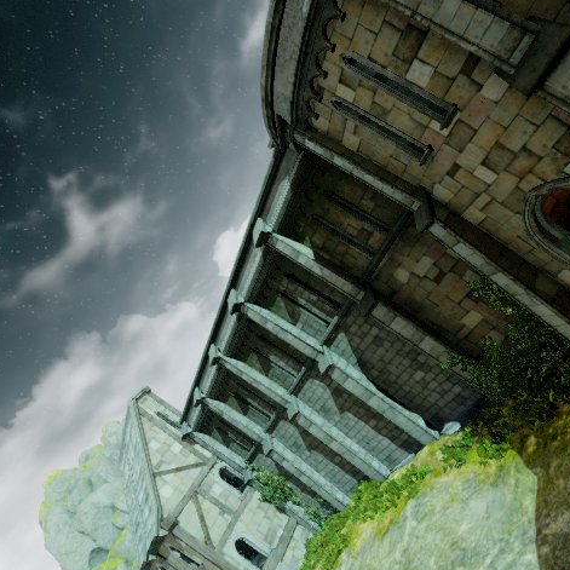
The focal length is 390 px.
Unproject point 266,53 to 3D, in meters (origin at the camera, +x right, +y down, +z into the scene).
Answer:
(-0.37, -5.00, 8.49)

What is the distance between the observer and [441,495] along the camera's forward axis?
38.5ft

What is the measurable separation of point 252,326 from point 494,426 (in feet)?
32.4

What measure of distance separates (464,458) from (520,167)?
9.00 metres

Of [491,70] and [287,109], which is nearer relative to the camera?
[491,70]

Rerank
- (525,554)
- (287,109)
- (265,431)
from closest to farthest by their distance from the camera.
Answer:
(525,554) < (287,109) < (265,431)

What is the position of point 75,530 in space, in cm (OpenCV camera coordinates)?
(-1756, 2076, 3339)

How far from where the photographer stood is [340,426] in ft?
56.4

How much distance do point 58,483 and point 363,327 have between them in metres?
36.5

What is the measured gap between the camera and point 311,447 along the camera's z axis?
18872 millimetres

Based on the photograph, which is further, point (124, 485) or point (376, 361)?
point (124, 485)

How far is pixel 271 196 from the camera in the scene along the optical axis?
13.4 meters

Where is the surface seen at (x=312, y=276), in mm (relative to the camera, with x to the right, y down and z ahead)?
(1070, -307, 14313)

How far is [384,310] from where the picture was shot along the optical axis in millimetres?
12879

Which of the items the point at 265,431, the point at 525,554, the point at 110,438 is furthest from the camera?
the point at 110,438

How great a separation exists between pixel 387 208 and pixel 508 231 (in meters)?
3.91

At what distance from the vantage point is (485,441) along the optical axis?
10899 mm

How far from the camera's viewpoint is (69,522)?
110 feet

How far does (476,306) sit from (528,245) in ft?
11.5

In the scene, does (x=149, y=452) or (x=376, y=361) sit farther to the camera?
(x=149, y=452)

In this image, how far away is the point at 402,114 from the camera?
8163 millimetres

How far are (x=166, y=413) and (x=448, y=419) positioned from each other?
1687 cm

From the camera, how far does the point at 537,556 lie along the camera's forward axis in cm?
721
